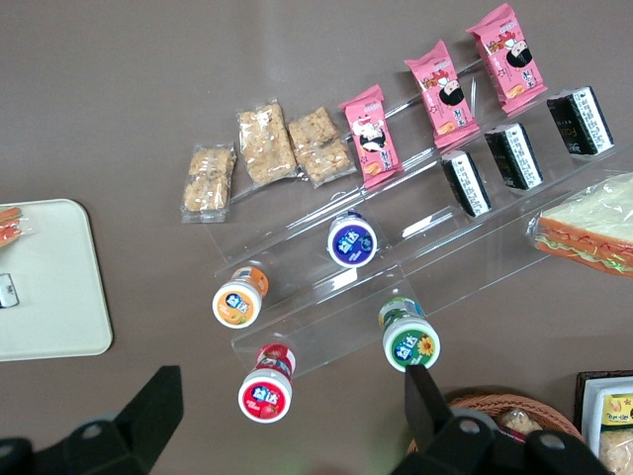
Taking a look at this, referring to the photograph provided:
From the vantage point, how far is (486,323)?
612mm

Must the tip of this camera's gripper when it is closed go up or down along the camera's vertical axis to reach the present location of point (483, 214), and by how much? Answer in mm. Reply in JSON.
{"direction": "up", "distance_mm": 81}

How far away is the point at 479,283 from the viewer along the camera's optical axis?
0.600m

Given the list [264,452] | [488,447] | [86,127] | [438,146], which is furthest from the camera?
[264,452]

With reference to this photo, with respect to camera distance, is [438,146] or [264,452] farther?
[264,452]

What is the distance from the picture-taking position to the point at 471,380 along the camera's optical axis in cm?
63.4

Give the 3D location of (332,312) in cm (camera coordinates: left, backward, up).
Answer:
(-1.9, -60.6, -11.8)

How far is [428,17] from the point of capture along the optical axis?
1.726ft

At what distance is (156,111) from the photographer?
0.569m

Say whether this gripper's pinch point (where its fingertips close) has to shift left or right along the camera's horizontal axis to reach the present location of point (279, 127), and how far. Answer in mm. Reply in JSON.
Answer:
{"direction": "left", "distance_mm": 48}

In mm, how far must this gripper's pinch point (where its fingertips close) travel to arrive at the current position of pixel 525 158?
386

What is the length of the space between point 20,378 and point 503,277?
843 millimetres

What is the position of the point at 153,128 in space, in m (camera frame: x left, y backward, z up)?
(0.253, -0.574, 0.167)

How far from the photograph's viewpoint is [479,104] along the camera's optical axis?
1.784 feet

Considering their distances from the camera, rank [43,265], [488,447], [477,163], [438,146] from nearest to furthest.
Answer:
1. [488,447]
2. [438,146]
3. [477,163]
4. [43,265]

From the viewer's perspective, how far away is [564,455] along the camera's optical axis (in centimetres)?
8.4

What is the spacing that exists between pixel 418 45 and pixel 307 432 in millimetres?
649

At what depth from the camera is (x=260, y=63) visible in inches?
21.60

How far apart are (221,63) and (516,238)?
515 millimetres

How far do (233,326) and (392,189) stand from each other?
0.989 ft

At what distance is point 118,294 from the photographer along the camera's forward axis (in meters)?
0.630

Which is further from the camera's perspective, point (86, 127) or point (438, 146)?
point (86, 127)

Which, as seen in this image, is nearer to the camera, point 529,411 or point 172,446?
point 529,411

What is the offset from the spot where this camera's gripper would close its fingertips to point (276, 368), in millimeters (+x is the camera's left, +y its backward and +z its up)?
(39, -260, -89)

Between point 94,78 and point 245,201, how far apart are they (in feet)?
0.945

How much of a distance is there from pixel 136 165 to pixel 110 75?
0.135 m

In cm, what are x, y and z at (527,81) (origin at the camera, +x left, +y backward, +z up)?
(-26.4, -48.2, 20.0)
